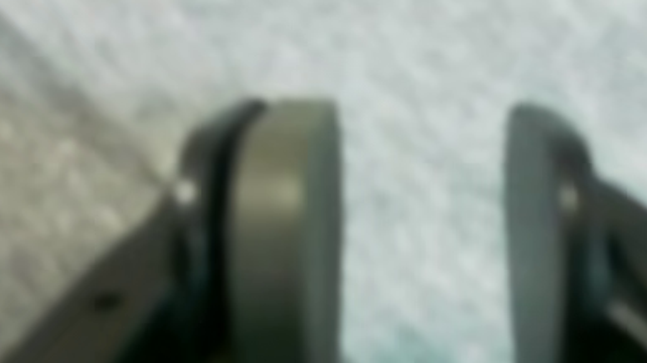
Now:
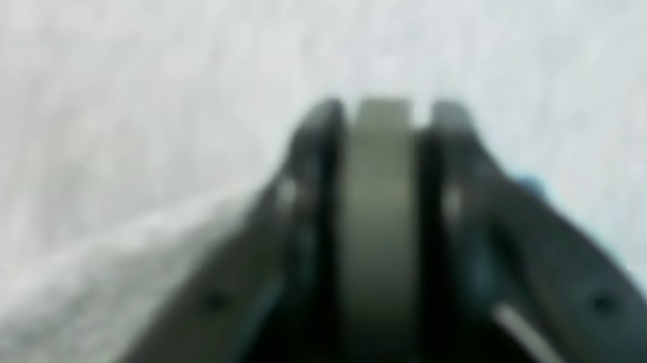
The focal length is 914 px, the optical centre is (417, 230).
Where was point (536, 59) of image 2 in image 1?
out of view
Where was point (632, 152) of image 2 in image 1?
out of view
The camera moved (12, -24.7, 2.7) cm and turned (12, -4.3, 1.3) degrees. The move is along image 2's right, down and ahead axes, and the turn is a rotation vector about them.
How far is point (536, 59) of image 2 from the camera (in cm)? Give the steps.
In image 1: out of view, so can't triangulate
Estimated depth ~ 25.7 cm
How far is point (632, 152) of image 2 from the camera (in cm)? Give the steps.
In image 1: out of view, so can't triangulate
Estimated depth ~ 24.6 cm
